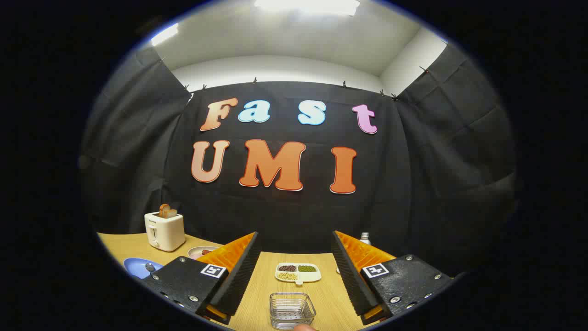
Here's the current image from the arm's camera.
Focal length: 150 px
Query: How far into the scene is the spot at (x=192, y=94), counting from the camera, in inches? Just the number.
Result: 38.1
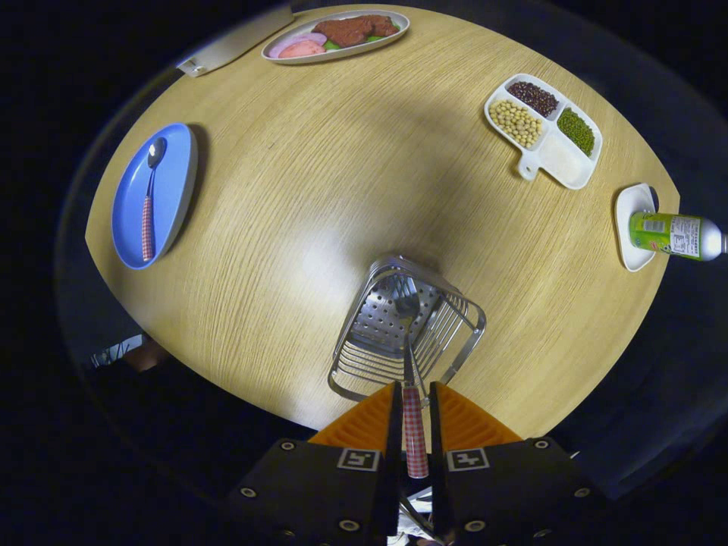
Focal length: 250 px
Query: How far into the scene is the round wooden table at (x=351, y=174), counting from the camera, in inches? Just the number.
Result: 8.6
